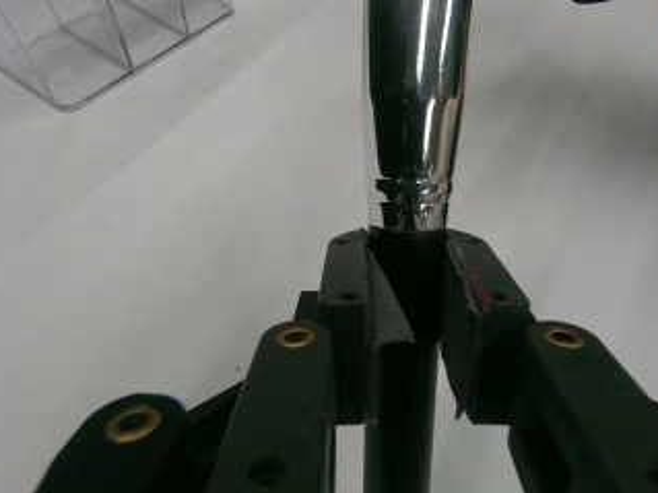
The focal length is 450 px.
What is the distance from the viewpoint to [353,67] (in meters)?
0.276

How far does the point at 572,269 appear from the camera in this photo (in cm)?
21.1

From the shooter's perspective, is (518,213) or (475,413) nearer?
(475,413)

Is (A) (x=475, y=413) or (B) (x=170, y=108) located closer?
(A) (x=475, y=413)

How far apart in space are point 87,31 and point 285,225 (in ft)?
0.434

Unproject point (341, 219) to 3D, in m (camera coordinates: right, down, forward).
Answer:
(0.006, -0.013, 0.216)

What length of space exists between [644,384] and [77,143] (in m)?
0.285

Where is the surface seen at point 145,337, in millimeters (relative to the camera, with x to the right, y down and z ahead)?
(-71, 36, 180)

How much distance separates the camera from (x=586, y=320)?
197 mm

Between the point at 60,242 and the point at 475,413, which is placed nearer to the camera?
the point at 475,413

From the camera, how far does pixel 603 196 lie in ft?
0.781

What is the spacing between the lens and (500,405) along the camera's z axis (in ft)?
0.219

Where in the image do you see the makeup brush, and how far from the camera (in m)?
(417, 114), 0.076 m

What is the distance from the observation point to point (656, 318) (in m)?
0.200

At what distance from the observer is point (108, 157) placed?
0.734ft

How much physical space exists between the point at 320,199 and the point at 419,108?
0.147m

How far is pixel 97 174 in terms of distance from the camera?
21.9 cm

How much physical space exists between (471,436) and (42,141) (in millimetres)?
237
